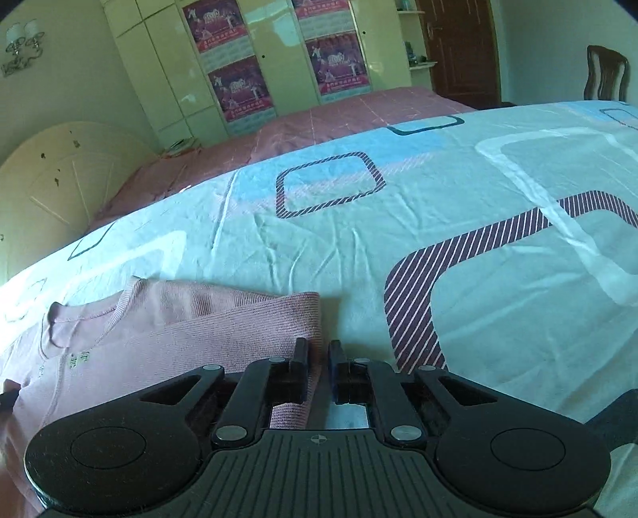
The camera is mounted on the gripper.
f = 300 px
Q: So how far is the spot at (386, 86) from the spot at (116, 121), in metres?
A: Approx. 2.003 m.
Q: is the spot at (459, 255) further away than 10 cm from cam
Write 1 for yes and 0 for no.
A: 1
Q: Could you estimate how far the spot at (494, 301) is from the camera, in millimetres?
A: Approx. 156 mm.
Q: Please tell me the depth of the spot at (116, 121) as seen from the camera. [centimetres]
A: Approx. 148.3 cm.
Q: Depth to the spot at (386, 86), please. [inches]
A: Approx. 75.7 in.
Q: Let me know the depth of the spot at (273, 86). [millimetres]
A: Approx. 1870 mm.
